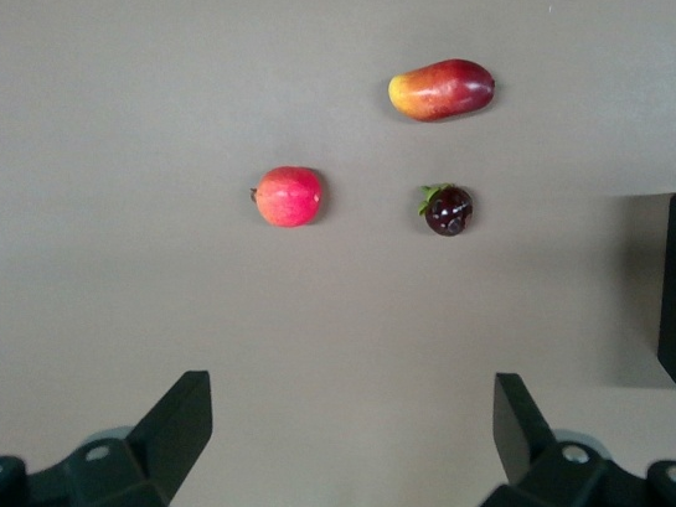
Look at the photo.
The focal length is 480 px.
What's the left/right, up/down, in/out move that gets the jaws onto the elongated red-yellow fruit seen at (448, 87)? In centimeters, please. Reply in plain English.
In the end effector's own frame, reaching the elongated red-yellow fruit seen at (448, 87) takes a move of 8.4 cm right, 17.3 cm up and 39.3 cm forward.
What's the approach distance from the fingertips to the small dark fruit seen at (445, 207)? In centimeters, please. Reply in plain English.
The approach depth from the fingertips to the small dark fruit seen at (445, 207) is about 41.1 cm.
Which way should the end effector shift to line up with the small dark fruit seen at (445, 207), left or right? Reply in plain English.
To line up with the small dark fruit seen at (445, 207), the gripper must shift right.
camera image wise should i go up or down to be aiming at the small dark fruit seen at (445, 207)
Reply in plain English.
To point right at the small dark fruit seen at (445, 207), the image-frame shift for the gripper is up.
